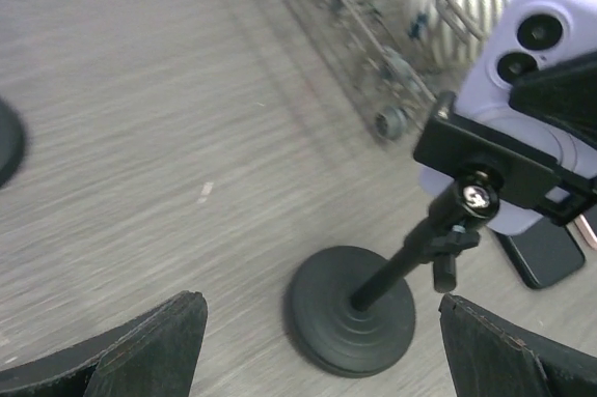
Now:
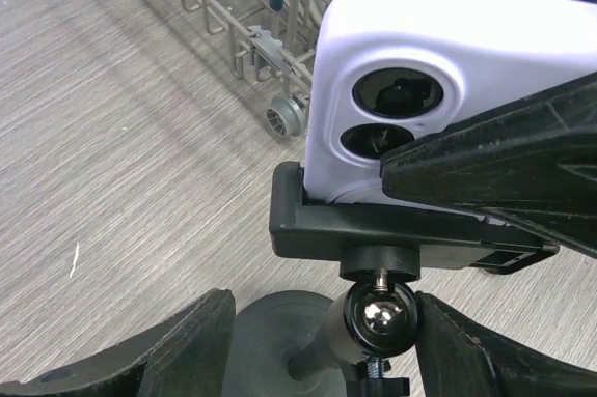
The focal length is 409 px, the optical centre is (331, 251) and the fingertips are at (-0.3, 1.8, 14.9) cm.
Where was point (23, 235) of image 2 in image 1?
[171, 165]
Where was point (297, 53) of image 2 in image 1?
[419, 74]
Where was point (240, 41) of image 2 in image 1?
[367, 58]
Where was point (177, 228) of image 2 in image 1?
[286, 188]
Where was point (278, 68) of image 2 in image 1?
[400, 82]
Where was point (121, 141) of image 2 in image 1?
[257, 113]
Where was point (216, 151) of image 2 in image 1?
[327, 138]
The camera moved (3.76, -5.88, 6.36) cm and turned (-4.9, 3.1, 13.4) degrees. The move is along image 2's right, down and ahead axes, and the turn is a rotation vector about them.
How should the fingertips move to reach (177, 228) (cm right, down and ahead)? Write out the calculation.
Match in image 1: (286, 188)
Lens distortion: small
With the camera's turn undone = (286, 188) rotated by (4.9, -3.1, -13.4) degrees = (245, 166)
Disparity in x = 245 − 177 = 68 px
Pixels from centre = 245 − 331 = -86 px
Depth = (focal length × move right − pixels from centre × move ahead) ÷ disparity = (409 × 3.76 − (-86) × 6.36) ÷ 68 = (1537.84 − (-546.96)) ÷ 68 = 2084.8 ÷ 68 = 30.7 cm
Right of the camera = (x − centre x) × depth ÷ focal length = (177 − 331) × 30.7 ÷ 409 = -11.6 cm
Down from the camera = (y − centre y) × depth ÷ focal length = (228 − 251) × 30.7 ÷ 409 = -1.7 cm
Offset = (right, down, depth) − fingertips = (-11.6, -1.7, 30.7) − (-0.3, 1.8, 14.9) = (-11.3, -3.5, 15.8) cm
Between the fingers? no
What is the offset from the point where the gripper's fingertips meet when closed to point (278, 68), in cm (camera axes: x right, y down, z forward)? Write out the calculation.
Match in image 1: (400, 82)
Lens distortion: small
With the camera's turn undone = (400, 82) rotated by (4.9, -3.1, -13.4) degrees = (333, 31)
Disparity in x = 333 − 278 = 55 px
Pixels from centre = 333 − 331 = 2 px
Depth = (focal length × move right − pixels from centre × move ahead) ÷ disparity = (409 × 3.76 − 2 × 6.36) ÷ 55 = (1537.84 − 12.72) ÷ 55 = 1525.12 ÷ 55 = 27.7 cm
Right of the camera = (x − centre x) × depth ÷ focal length = (278 − 331) × 27.7 ÷ 409 = -3.6 cm
Down from the camera = (y − centre y) × depth ÷ focal length = (68 − 251) × 27.7 ÷ 409 = -12.4 cm
Offset = (right, down, depth) − fingertips = (-3.6, -12.4, 27.7) − (-0.3, 1.8, 14.9) = (-3.3, -14.2, 12.8) cm
Between the fingers? no
